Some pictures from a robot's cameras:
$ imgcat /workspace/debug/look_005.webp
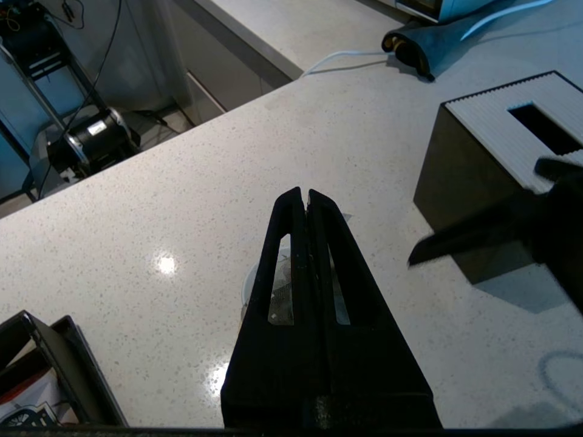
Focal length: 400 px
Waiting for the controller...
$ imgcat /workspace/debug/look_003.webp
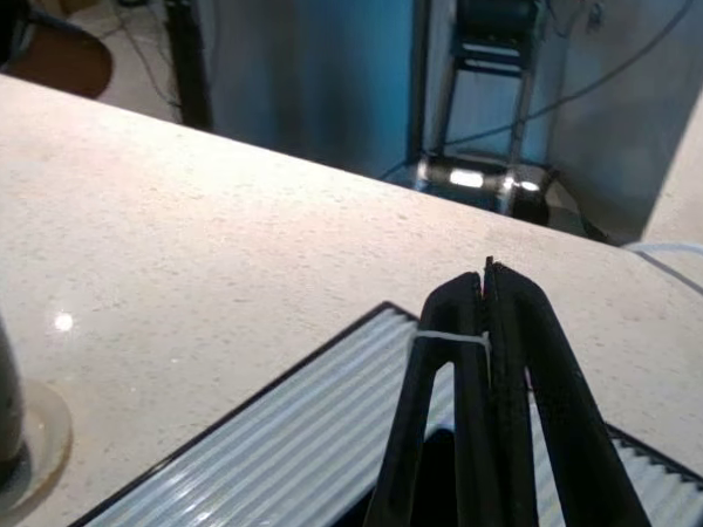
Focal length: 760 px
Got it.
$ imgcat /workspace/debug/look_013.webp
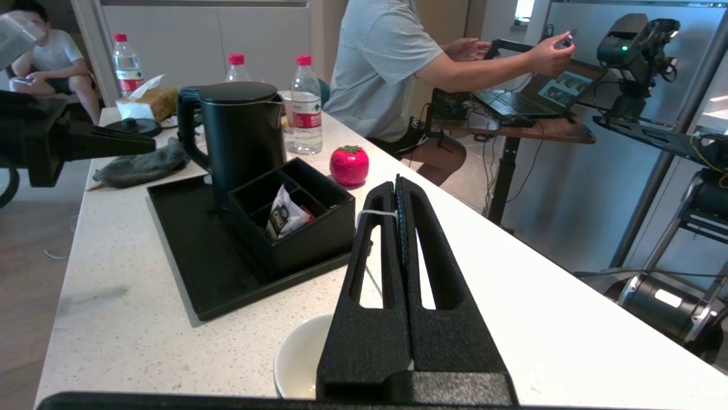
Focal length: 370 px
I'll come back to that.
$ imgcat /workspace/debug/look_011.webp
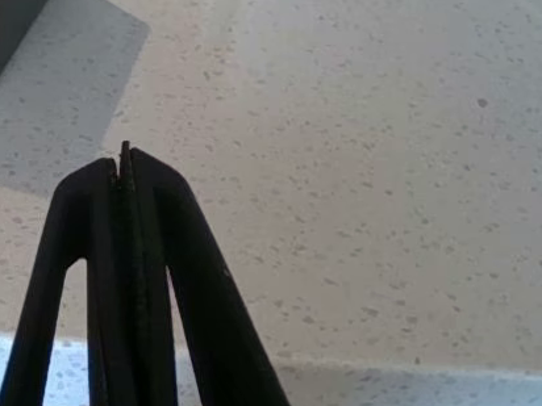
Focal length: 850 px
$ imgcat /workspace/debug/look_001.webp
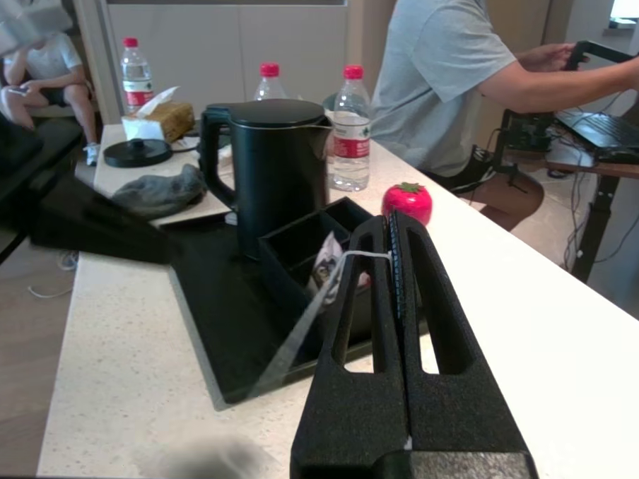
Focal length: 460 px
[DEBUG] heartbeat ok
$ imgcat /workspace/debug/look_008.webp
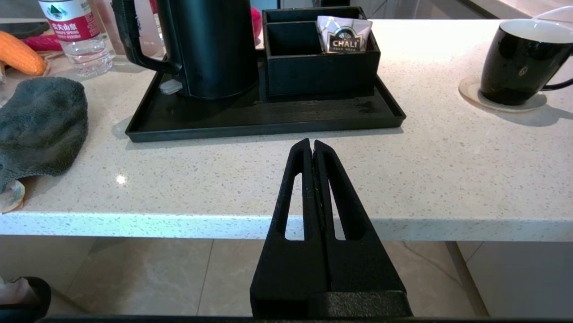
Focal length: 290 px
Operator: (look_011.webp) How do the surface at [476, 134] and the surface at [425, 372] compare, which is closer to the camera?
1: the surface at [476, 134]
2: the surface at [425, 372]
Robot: 2: the surface at [425, 372]
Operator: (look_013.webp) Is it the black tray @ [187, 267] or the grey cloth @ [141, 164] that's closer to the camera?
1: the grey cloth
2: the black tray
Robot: 2: the black tray
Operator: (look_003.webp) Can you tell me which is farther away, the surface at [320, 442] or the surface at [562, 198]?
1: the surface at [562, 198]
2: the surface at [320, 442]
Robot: 1: the surface at [562, 198]
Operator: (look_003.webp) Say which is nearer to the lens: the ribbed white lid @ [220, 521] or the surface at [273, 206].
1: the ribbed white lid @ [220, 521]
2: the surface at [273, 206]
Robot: 1: the ribbed white lid @ [220, 521]
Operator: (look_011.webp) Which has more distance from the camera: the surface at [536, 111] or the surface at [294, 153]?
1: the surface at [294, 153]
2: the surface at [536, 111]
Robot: 2: the surface at [536, 111]
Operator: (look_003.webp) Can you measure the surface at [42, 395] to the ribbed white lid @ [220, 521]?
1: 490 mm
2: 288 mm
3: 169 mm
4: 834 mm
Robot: 2: 288 mm
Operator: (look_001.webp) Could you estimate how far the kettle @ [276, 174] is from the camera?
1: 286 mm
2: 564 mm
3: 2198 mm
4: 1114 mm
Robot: 2: 564 mm
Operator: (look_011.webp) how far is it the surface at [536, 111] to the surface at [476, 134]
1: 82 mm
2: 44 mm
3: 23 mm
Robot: 2: 44 mm
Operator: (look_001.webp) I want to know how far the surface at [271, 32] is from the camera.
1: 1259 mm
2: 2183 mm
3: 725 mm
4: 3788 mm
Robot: 2: 2183 mm
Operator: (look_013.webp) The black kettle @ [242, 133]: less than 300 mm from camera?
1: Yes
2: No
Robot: 2: No
